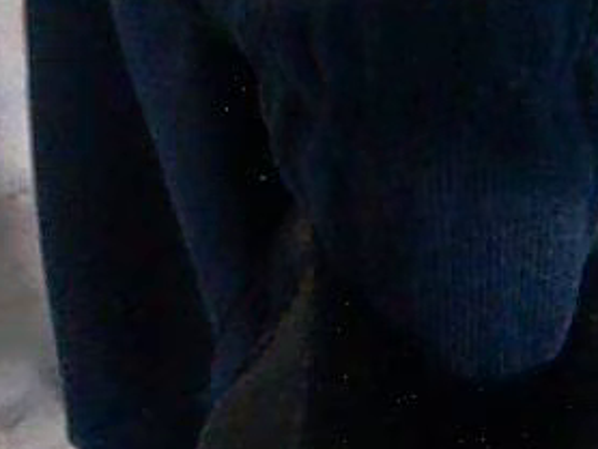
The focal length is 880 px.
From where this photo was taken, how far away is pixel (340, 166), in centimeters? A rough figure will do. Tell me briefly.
By my estimate, pixel (340, 166) is 6 centimeters from the camera.
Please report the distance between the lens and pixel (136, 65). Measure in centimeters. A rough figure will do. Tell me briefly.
Pixel (136, 65) appears at a camera distance of 10 centimeters.
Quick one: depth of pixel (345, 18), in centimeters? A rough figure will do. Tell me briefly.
Pixel (345, 18) sits 6 centimeters from the camera.
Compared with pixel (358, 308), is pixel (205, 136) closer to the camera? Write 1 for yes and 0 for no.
0
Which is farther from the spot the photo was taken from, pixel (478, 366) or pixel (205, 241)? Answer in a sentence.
As for pixel (478, 366) and pixel (205, 241), the farther away is pixel (205, 241).
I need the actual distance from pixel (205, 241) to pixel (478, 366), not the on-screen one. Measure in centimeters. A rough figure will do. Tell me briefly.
The distance of pixel (205, 241) from pixel (478, 366) is about 5 centimeters.
